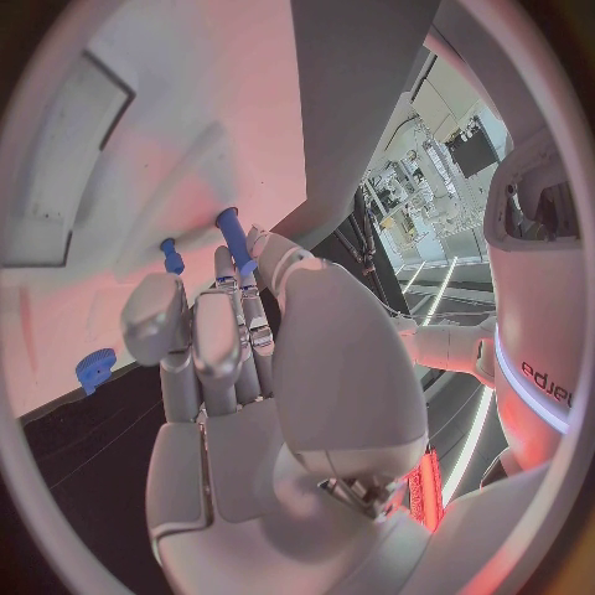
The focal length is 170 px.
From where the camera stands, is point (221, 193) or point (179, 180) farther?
point (221, 193)

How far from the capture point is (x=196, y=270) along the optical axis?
16.8 centimetres

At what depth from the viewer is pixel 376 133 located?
0.17 meters

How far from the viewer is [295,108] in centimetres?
8.4

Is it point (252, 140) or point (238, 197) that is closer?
point (252, 140)

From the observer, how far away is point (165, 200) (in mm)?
74

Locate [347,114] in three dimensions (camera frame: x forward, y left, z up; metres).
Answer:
(0.114, -0.052, 0.135)

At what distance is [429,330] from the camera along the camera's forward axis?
0.33 m

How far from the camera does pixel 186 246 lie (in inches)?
4.76

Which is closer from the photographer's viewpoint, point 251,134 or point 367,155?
point 251,134

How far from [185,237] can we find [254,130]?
0.08 m

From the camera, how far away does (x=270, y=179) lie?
13.5 cm

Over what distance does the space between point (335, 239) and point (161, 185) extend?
654mm

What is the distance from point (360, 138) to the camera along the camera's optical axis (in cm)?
16.0

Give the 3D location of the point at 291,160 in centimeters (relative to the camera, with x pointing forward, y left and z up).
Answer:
(13.1, -0.1, 9.8)

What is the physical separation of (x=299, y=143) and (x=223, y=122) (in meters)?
0.07

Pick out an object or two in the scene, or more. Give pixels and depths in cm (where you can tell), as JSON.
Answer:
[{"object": "small blue toothed wheel", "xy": [93, 367]}, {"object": "blue peg", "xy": [237, 239], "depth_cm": 12.0}]

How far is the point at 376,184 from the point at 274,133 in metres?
3.72
